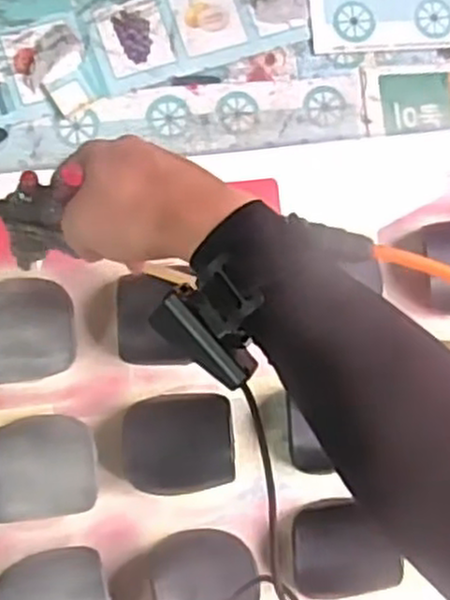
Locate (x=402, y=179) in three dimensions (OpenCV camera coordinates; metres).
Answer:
(0.166, -0.113, 0.732)

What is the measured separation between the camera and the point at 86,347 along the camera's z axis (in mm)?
638

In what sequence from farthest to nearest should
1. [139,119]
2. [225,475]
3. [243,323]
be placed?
[139,119]
[225,475]
[243,323]

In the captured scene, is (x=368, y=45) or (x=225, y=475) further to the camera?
(x=368, y=45)

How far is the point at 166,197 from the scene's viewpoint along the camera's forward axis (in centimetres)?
41.5

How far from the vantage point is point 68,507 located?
0.593m

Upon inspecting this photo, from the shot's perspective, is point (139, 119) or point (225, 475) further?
point (139, 119)

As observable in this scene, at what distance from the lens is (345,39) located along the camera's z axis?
738mm

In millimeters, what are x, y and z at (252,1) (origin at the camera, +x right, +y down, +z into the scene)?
(23, -282, 727)

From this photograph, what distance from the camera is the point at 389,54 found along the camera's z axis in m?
0.745

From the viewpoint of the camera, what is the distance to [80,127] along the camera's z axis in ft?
2.199

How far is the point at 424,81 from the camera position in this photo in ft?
2.477

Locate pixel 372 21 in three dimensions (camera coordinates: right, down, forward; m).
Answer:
(0.138, -0.265, 0.744)

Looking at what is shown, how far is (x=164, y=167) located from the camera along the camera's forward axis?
433mm

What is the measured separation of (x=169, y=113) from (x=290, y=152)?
11.9 cm

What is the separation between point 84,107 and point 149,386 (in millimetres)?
259

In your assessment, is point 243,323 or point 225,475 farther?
point 225,475

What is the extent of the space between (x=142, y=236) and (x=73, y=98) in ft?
1.020

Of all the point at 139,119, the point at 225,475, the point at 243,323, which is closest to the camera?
the point at 243,323

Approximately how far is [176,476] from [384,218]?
1.029 ft

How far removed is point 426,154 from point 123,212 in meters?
0.421

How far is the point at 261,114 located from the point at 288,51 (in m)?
0.067

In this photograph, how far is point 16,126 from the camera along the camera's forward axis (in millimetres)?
659
